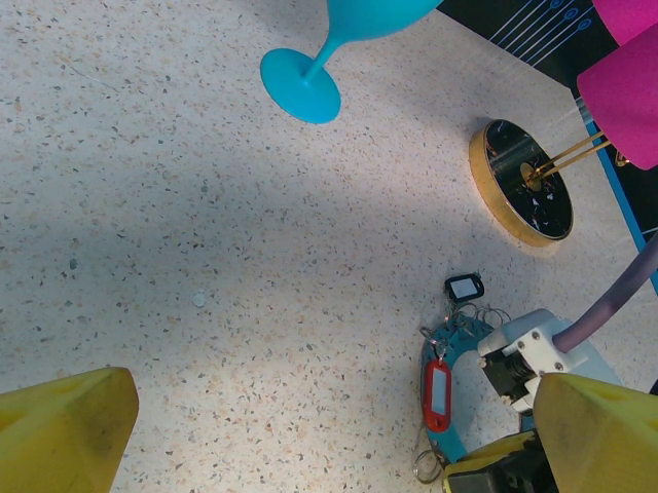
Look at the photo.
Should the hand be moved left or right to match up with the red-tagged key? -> right
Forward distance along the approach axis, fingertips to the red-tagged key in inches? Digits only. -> 5.8
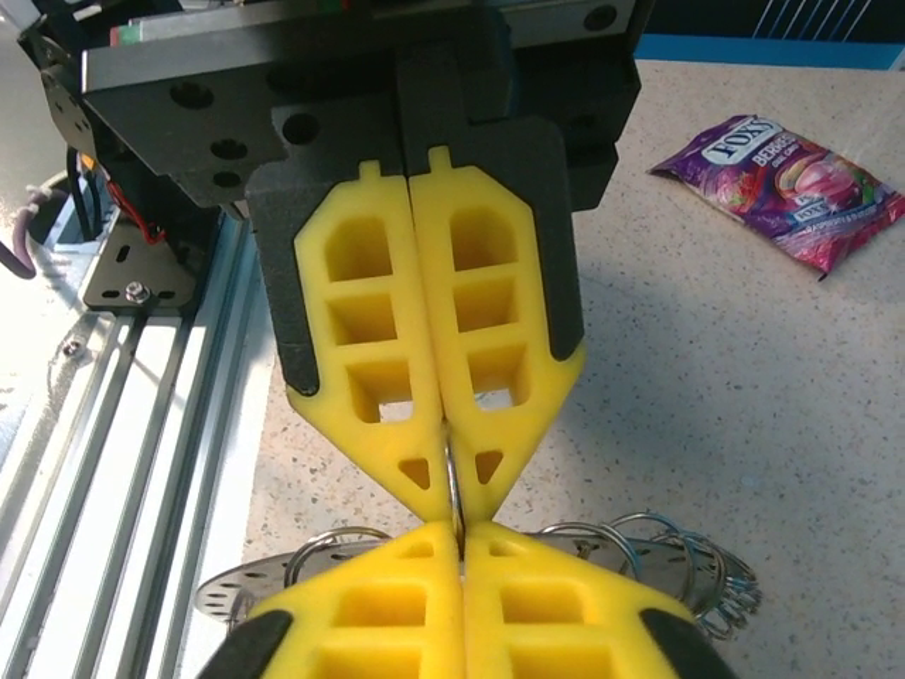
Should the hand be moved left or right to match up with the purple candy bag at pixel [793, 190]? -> right
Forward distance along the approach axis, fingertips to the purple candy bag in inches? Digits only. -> 14.4
